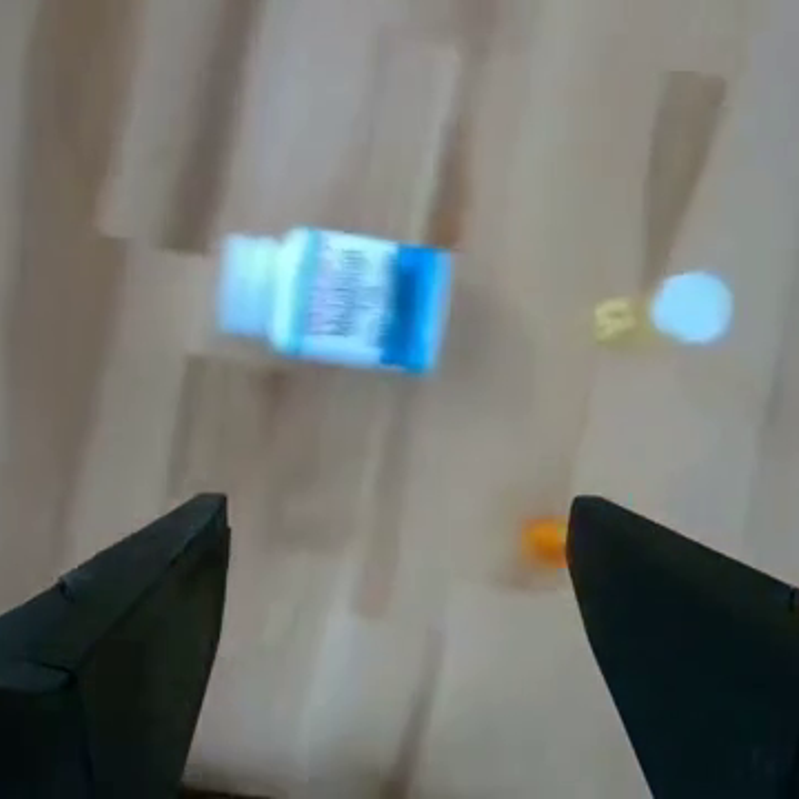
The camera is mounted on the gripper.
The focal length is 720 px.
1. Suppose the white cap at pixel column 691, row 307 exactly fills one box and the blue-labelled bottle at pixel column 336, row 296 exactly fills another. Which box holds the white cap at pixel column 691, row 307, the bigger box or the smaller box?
The smaller box
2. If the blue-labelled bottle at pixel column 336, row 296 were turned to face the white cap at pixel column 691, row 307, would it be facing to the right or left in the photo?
Right
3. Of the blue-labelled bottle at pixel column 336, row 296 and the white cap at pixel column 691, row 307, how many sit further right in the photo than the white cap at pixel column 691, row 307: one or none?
None
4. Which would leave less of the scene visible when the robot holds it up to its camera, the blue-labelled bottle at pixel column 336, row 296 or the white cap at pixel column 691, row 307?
The blue-labelled bottle
